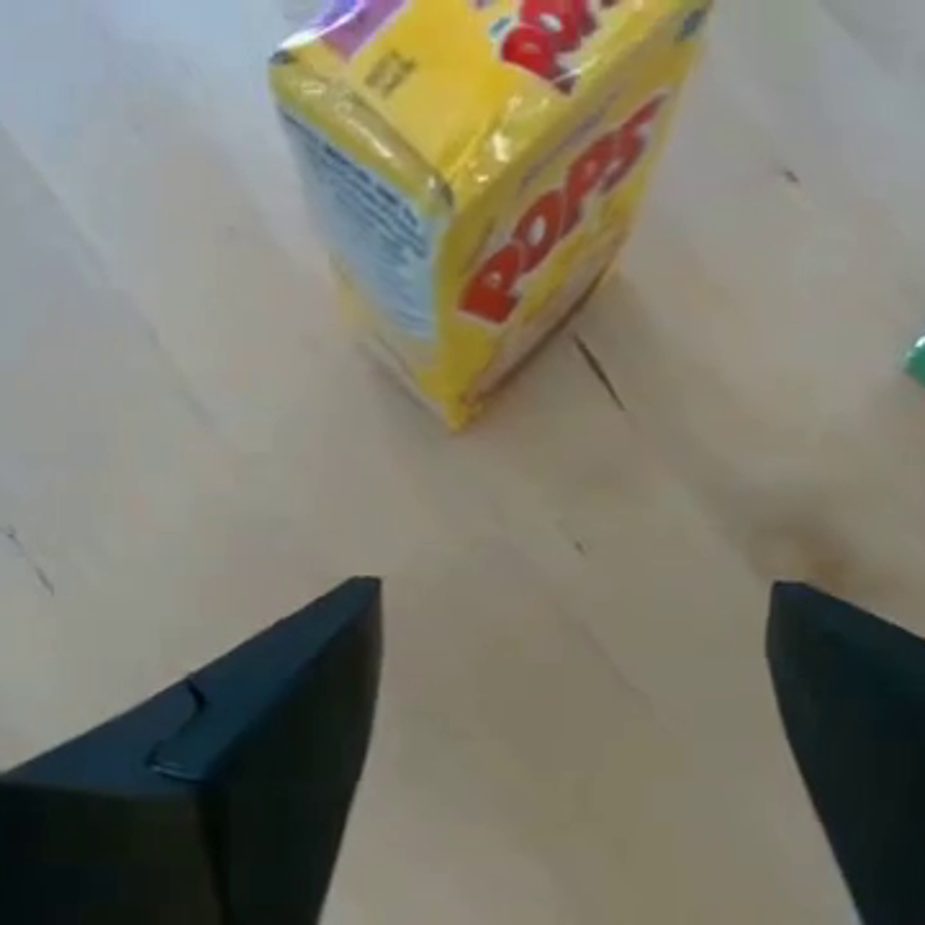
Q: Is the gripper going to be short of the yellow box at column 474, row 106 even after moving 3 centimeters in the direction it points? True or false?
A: true
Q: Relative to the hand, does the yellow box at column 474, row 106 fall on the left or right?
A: left
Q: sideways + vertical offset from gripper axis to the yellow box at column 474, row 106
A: left by 1.4 centimeters, then up by 6.4 centimeters
